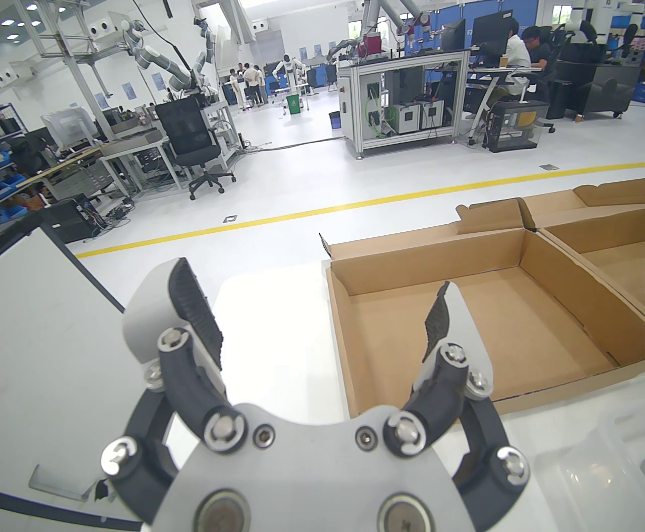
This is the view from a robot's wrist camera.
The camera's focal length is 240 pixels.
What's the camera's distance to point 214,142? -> 298 cm
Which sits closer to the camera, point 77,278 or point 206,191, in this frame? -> Point 77,278
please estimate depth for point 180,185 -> 314 cm
